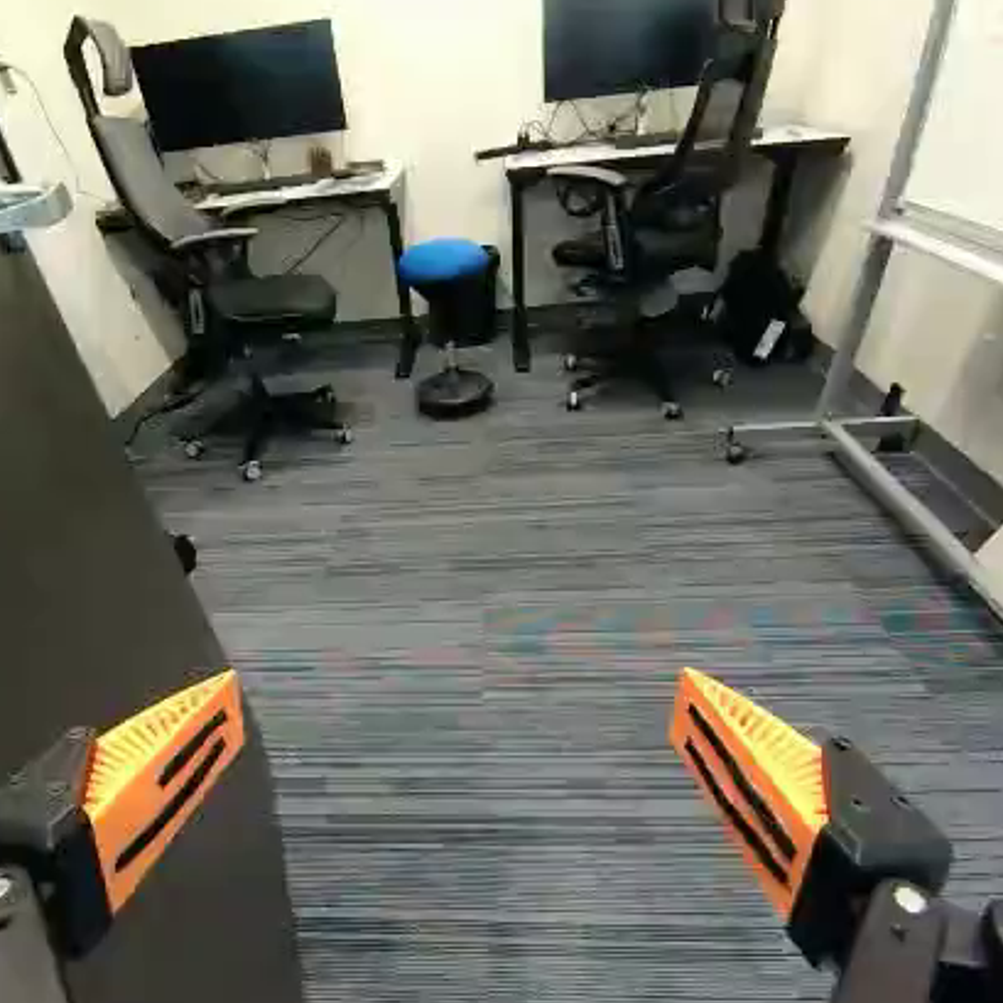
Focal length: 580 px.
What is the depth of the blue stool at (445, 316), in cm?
198.4
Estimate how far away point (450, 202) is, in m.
2.690
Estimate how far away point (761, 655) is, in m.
1.252
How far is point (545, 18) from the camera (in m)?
2.108
